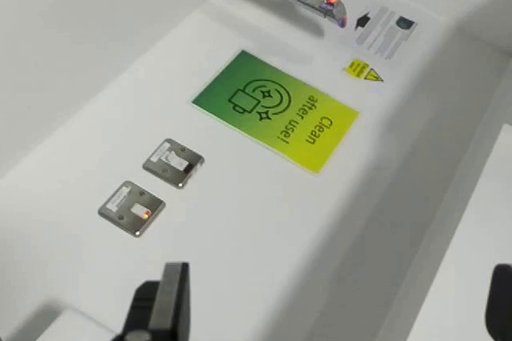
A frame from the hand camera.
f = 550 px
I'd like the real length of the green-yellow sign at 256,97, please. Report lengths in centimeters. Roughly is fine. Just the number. 29
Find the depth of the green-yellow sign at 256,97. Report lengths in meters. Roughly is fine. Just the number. 1.13
